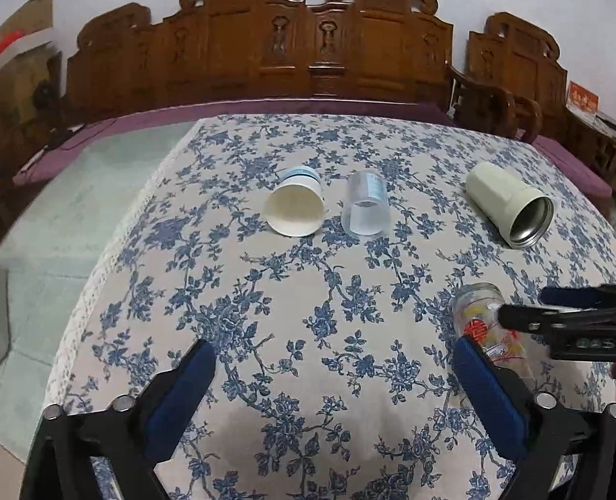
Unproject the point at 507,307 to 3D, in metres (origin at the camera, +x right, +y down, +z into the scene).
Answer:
(0.142, 0.041, 0.174)

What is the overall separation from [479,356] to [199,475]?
21.4 centimetres

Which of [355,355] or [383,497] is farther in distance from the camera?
[355,355]

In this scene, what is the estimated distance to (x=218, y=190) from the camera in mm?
434

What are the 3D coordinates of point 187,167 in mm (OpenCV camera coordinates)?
(-223, -150, 495)

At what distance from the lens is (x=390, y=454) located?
0.595ft

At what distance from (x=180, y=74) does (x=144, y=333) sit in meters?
1.380

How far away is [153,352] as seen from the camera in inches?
9.51

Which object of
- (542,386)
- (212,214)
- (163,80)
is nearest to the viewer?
(542,386)

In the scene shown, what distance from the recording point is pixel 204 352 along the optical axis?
10.8 centimetres

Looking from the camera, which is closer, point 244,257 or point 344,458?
point 344,458

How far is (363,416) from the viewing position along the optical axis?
0.206 meters

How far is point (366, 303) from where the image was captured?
28.9 centimetres

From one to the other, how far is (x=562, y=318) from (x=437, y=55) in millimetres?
1450

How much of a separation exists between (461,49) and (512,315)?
154.1cm

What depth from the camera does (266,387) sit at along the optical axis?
8.84 inches

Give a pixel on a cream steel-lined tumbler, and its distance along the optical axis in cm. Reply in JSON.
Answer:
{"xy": [511, 208], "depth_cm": 31.3}

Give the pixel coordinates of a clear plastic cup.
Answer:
[367,211]

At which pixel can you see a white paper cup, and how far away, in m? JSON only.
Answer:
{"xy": [295, 208], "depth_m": 0.343}

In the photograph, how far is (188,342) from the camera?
0.253 m
